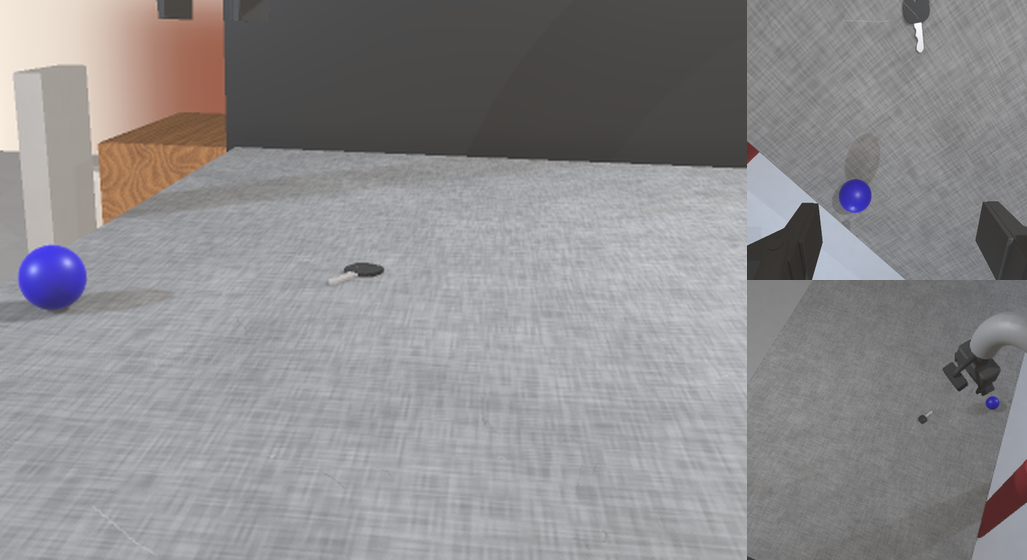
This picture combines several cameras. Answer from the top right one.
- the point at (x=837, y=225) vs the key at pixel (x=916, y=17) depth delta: 102.3cm.
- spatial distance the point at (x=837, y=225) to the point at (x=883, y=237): 100.5cm.
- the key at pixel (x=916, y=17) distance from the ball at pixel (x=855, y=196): 19.6cm.
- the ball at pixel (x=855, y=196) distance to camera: 25.7cm.
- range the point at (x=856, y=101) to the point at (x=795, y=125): 7.5cm.
